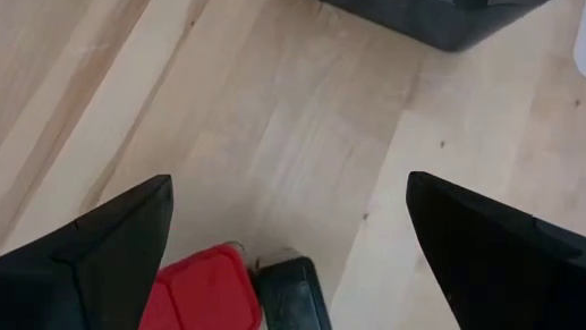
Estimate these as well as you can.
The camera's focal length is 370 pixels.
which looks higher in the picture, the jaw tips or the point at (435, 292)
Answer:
The jaw tips are higher in the picture.
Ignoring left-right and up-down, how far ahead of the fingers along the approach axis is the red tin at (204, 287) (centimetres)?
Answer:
Close to 5.0 cm.
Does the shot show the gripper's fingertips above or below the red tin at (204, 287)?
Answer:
The gripper's fingertips appear above the red tin at (204, 287) in the shot.
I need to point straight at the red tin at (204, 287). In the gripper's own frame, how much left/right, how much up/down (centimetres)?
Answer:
The gripper should go 3.5 cm to the left and 8.5 cm down.
